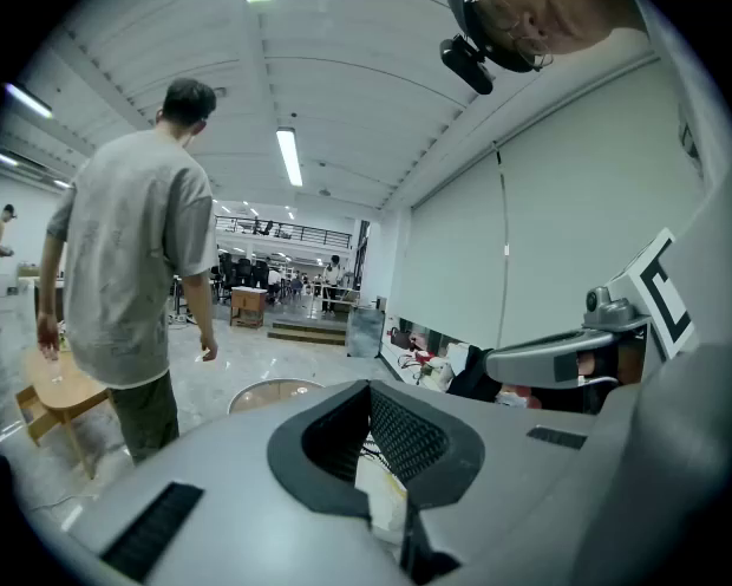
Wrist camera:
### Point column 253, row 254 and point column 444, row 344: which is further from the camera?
In terms of distance to the camera, between point column 253, row 254 and point column 444, row 344 the larger belongs to point column 253, row 254.

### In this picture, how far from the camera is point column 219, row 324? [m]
From the viewpoint of this photo, point column 219, row 324 is 2.80 metres away.

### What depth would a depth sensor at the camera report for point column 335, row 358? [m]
The camera sees point column 335, row 358 at a depth of 2.51 metres.

